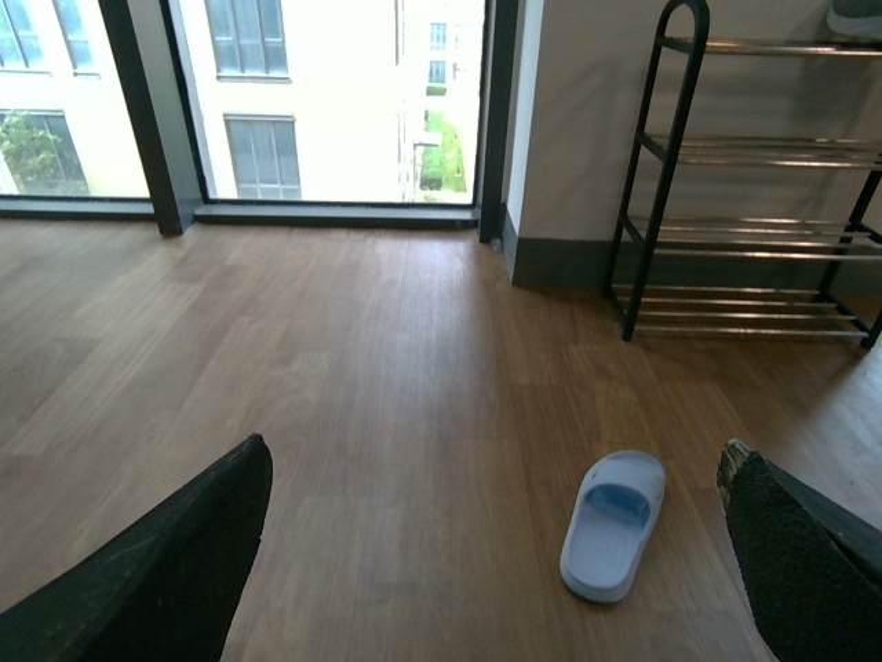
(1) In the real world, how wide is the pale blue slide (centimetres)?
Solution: It's about 8.7 centimetres across.
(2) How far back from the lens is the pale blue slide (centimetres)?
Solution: Around 67.7 centimetres.
